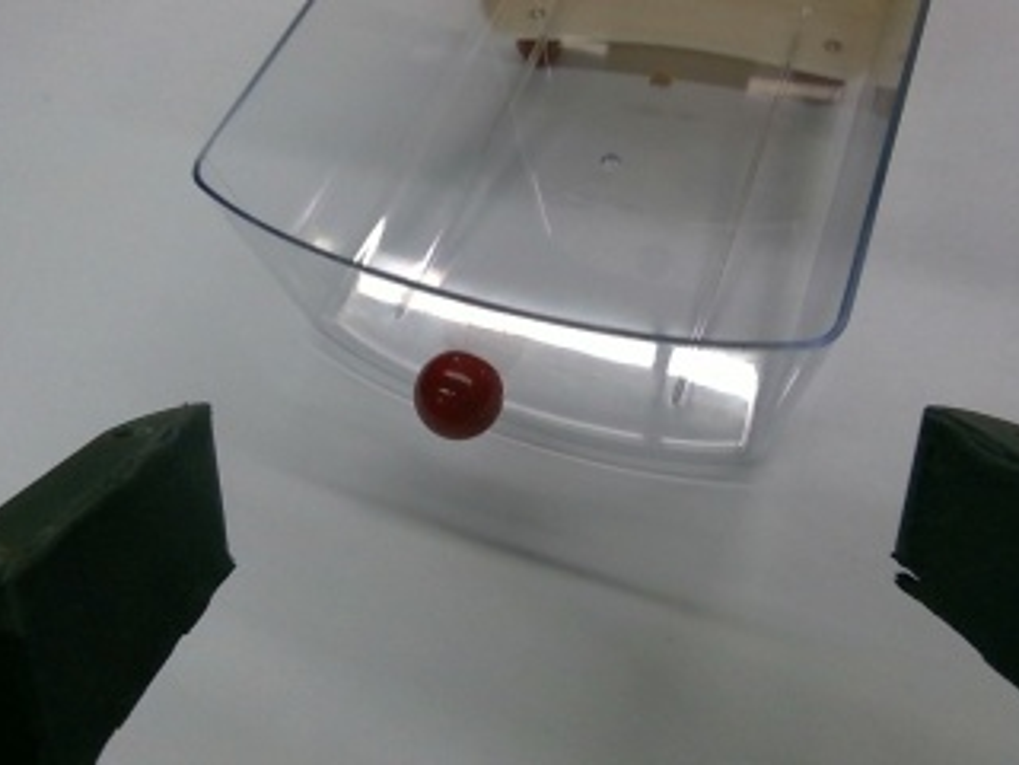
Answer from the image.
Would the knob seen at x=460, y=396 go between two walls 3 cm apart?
yes
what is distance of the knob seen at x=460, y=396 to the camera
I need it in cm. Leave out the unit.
13.9
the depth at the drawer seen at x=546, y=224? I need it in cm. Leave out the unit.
20.4
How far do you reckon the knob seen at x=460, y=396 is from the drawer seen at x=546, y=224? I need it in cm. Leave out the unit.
8.4
